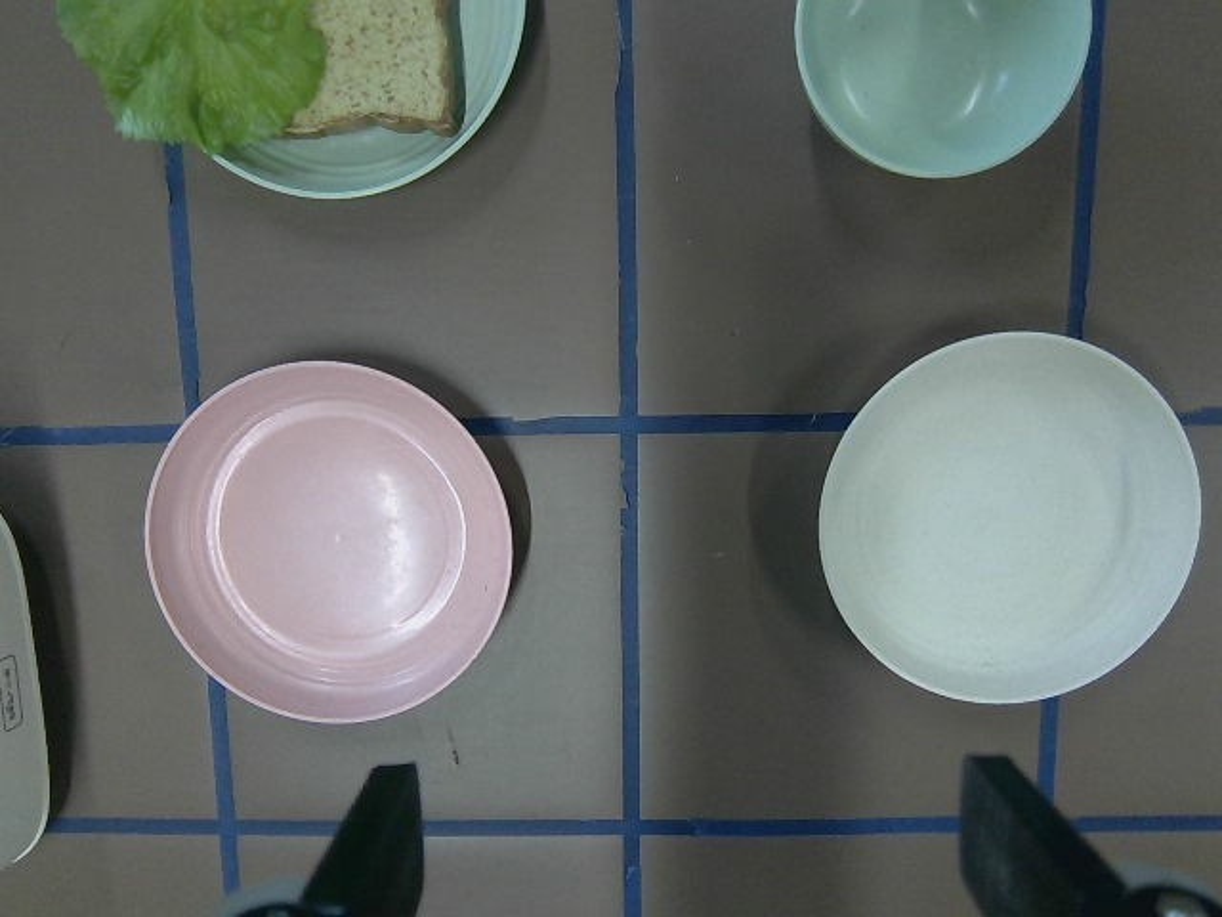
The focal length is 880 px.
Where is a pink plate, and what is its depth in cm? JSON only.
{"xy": [329, 543], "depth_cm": 50.1}
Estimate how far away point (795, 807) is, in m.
0.519
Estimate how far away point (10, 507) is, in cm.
50.4
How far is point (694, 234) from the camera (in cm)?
47.3
